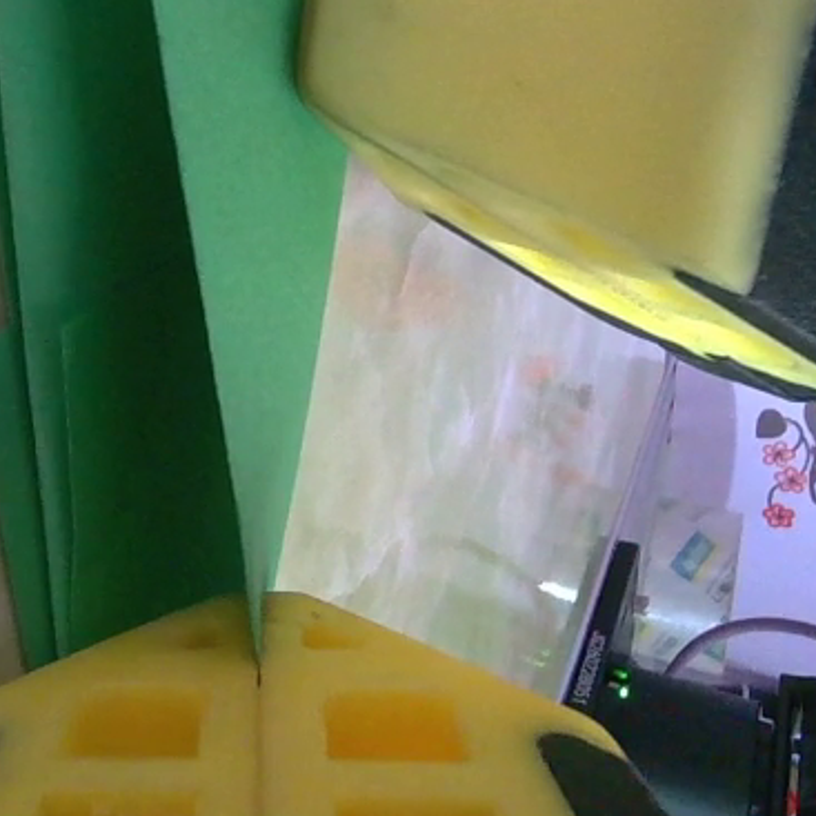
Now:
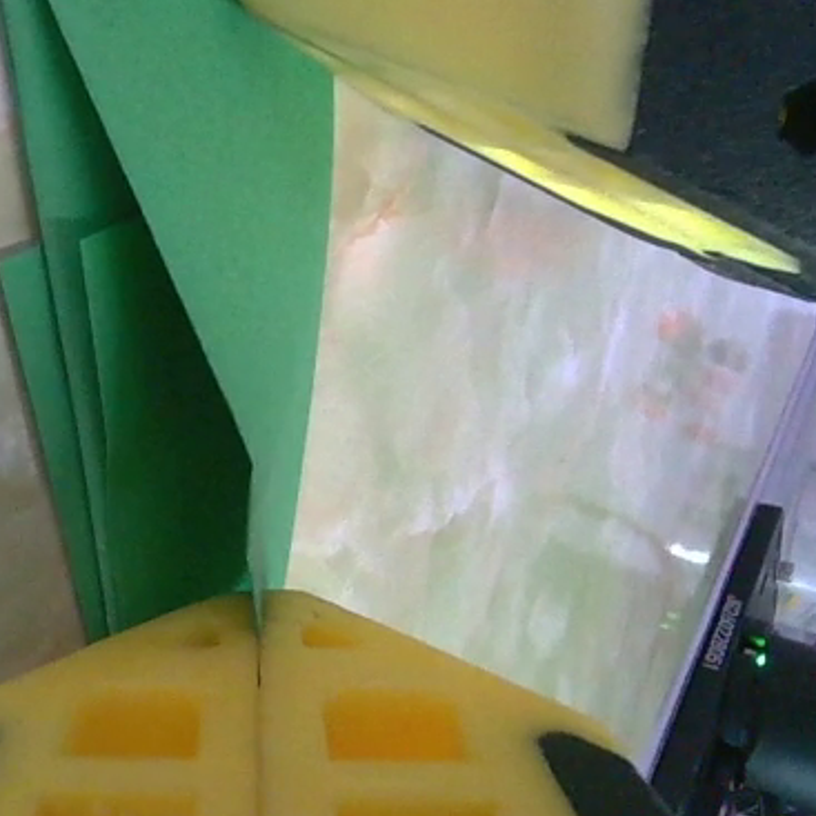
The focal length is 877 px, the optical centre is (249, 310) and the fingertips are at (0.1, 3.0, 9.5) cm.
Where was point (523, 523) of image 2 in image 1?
[425, 579]
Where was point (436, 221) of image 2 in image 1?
[357, 286]
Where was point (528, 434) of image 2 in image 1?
[430, 493]
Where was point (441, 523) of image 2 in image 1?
[354, 585]
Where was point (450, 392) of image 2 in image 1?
[364, 458]
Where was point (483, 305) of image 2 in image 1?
[395, 372]
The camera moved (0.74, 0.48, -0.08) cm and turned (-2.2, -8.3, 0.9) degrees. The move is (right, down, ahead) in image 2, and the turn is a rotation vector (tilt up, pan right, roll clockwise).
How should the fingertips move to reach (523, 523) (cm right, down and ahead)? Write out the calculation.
In image 1: (425, 579)
Lens distortion: small
With the camera's turn undone = (425, 579) rotated by (2.2, 8.3, -0.9) degrees = (563, 549)
Shift in x = 563 - 523 = 40 px
Pixels from centre = 563 - 249 = 314 px
Depth = (focal length · move right - pixels from centre · move ahead) / shift = (877 · 0.74 - 314 · (-0.08)) / 40 = (648.98 - (-25.12)) / 40 = 674.1 / 40 = 16.9 cm
Right of the camera = (x - centre x) · depth / focal length = (523 - 249) · 16.9 / 877 = 5.3 cm
Down from the camera = (y - centre y) · depth / focal length = (523 - 310) · 16.9 / 877 = 4.1 cm
From the fingertips = (right, down, depth) - fingertips = (5.3, 4.1, 16.9) - (0.1, 3.0, 9.5) = (5.2, 1.1, 7.4) cm
Between the fingers? no
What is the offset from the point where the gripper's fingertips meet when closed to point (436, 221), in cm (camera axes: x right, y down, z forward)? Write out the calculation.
In image 1: (357, 286)
Lens distortion: small
With the camera's turn undone = (357, 286) rotated by (2.2, 8.3, -0.9) degrees = (489, 248)
Shift in x = 489 - 436 = 53 px
Pixels from centre = 489 - 249 = 240 px
Depth = (focal length · move right - pixels from centre · move ahead) / shift = (877 · 0.74 - 240 · (-0.08)) / 53 = (648.98 - (-19.2)) / 53 = 668.18 / 53 = 12.6 cm
Right of the camera = (x - centre x) · depth / focal length = (436 - 249) · 12.6 / 877 = 2.7 cm
Down from the camera = (y - centre y) · depth / focal length = (221 - 310) · 12.6 / 877 = -1.3 cm
From the fingertips = (right, down, depth) - fingertips = (2.7, -1.3, 12.6) - (0.1, 3.0, 9.5) = (2.6, -4.3, 3.1) cm
Between the fingers? no
